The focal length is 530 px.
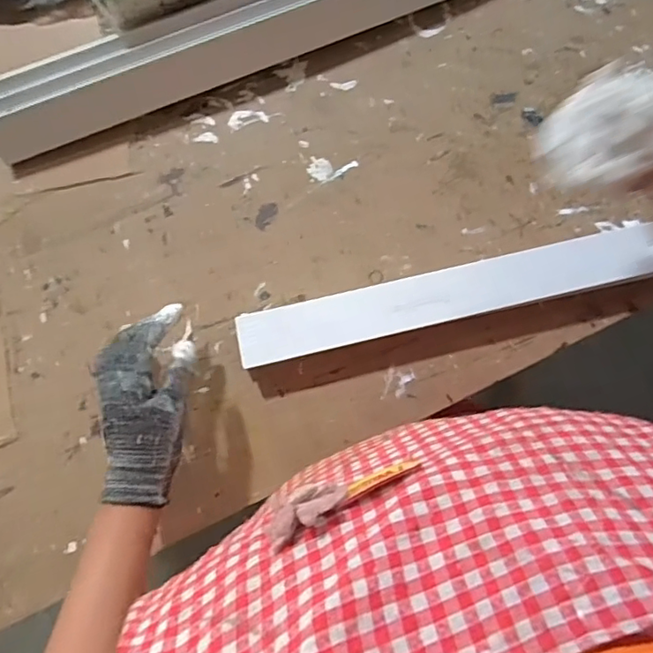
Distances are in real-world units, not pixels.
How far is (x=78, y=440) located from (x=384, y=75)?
19.77 inches

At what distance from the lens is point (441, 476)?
22.5 centimetres

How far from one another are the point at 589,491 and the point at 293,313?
36.6 cm

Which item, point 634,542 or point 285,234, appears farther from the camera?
point 285,234

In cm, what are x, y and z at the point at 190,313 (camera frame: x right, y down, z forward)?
(-13.8, -1.9, 57.1)

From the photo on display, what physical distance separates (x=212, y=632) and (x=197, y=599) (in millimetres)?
20

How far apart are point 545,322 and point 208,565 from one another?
42.5 centimetres

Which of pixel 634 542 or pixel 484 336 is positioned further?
pixel 484 336

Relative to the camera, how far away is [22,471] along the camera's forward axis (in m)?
0.576

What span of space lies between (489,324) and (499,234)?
0.097 m

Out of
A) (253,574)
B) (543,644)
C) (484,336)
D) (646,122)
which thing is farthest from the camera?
(484,336)

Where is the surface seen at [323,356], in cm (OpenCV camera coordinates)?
(0.0, 2.5, 55.9)

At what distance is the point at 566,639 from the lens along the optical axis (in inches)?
6.85

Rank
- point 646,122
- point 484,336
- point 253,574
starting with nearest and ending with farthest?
1. point 253,574
2. point 646,122
3. point 484,336

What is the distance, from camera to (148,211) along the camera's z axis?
1.919 feet

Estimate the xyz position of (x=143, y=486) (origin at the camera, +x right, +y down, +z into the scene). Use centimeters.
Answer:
(-13.8, 11.8, 45.4)

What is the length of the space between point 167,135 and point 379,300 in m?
0.304

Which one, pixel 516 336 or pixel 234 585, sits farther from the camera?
pixel 516 336

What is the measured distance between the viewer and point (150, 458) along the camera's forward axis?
45.7cm

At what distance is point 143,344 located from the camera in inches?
18.85

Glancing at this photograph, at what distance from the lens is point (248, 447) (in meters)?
0.554

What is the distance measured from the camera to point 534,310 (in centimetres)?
54.3

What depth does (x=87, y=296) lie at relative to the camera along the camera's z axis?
58.3 centimetres
